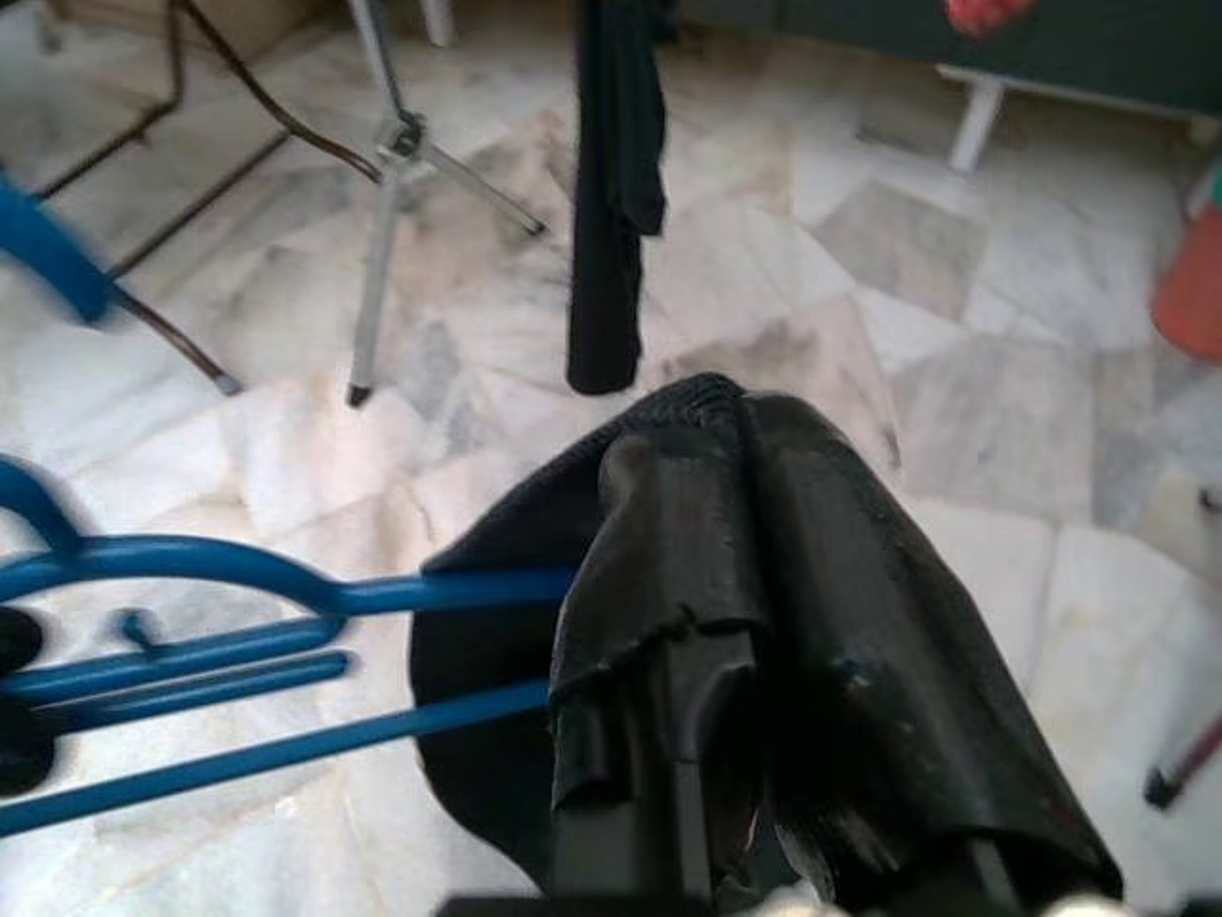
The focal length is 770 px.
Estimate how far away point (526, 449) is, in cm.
104.3
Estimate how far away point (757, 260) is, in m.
1.254
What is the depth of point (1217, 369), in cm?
109.3
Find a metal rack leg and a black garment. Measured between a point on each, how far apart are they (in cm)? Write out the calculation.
Metal rack leg: at (384, 228), depth ≈ 99.7 cm
Black garment: at (615, 193), depth ≈ 64.7 cm
Difference in the image plane ≈ 30.6 cm
Depth difference = 99.7 − 64.7 = 35.0 cm
Straight-line distance = √(difference in the image plane² + depth difference²) = √(30.6² + 35.0²) = 46.5 cm
